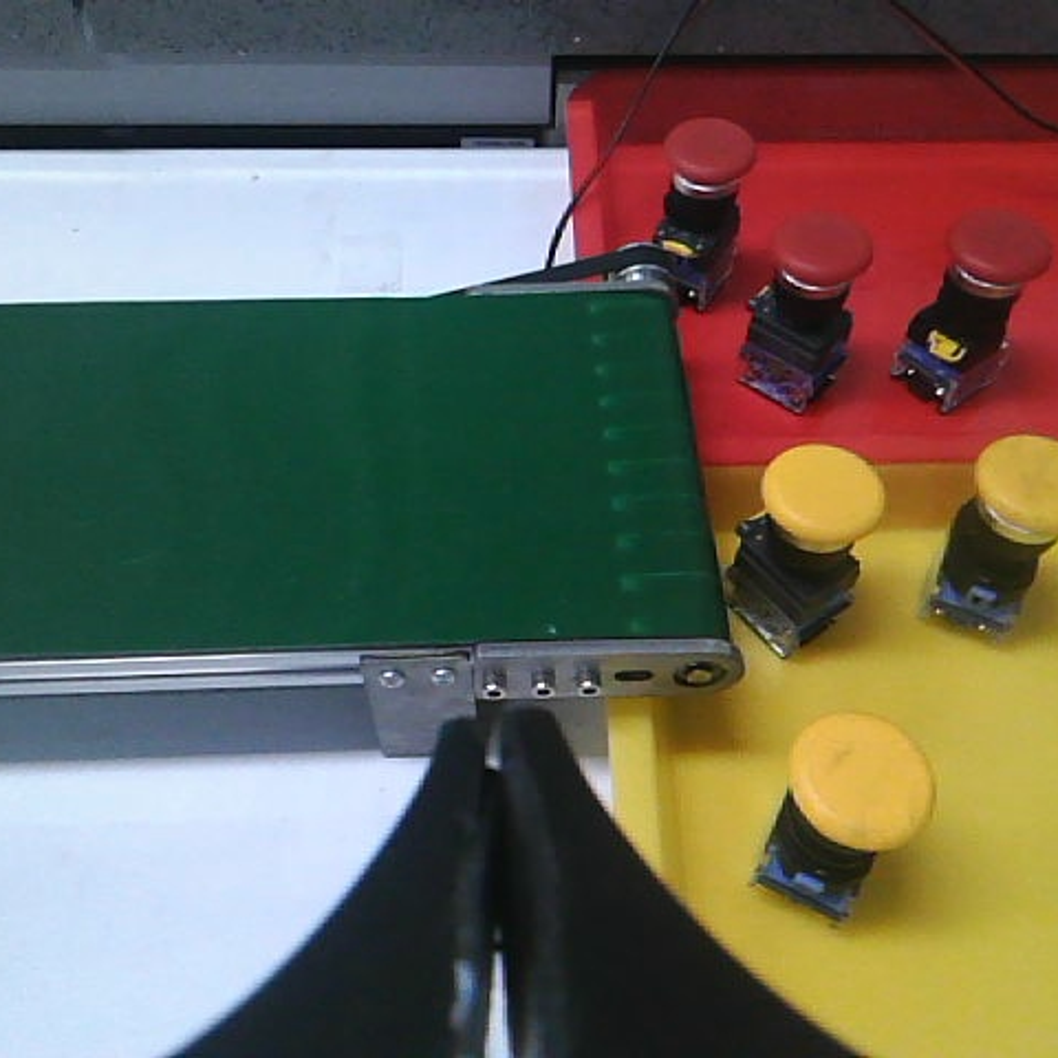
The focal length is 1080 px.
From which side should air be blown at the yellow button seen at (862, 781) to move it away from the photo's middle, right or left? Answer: Left.
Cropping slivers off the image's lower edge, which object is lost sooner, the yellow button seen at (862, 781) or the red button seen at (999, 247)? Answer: The yellow button.
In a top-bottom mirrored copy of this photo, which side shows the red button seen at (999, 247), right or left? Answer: Right.
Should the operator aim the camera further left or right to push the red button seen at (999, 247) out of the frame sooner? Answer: Left.
